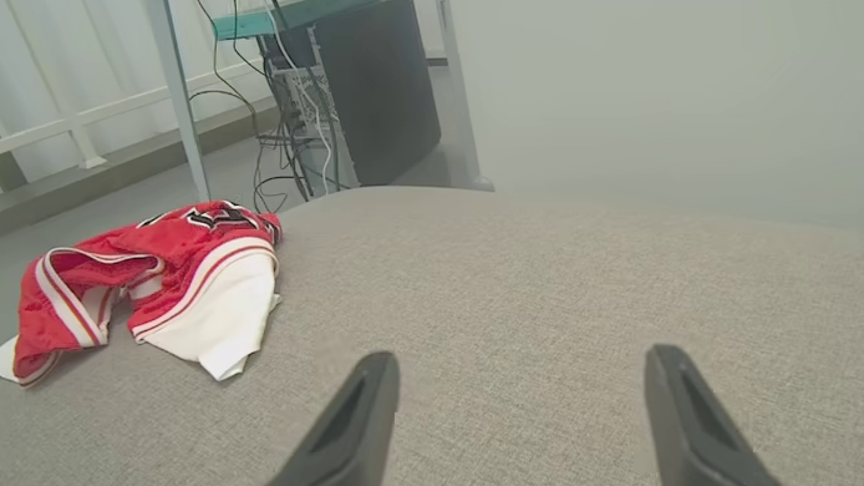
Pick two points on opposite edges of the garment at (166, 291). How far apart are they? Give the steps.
True size ≈ 17.9 cm
Edges: (20, 296), (273, 288)
Size in the image = √((273 − 20)² + (296 − 288)²) = 253 px
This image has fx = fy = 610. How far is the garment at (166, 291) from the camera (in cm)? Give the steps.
Distance = focal length × true size ÷ size in the image = 610 × 17.9 ÷ 253 = 43.2 cm
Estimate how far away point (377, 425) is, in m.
0.09
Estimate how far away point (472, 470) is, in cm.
28.1
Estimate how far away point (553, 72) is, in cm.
84.3
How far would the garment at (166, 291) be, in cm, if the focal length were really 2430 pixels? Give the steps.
Distance = focal length × true size ÷ size in the image = 2430 × 17.9 ÷ 253 = 171.9 cm
